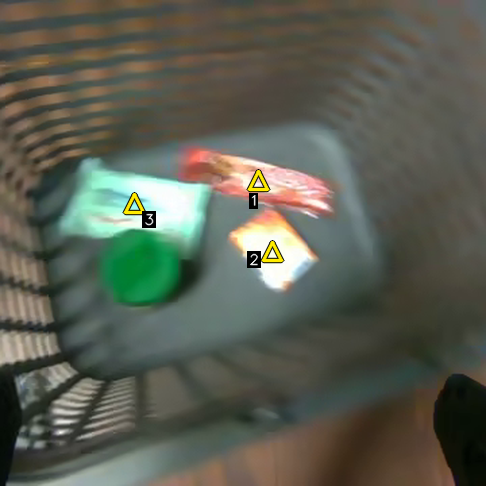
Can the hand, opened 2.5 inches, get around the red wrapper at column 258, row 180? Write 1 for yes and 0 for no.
1
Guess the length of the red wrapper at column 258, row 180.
About 6.9 inches, I think.
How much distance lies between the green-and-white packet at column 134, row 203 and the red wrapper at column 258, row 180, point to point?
About 5.5 inches, straight-line.
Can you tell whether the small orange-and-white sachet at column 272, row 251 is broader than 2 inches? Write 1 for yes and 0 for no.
1
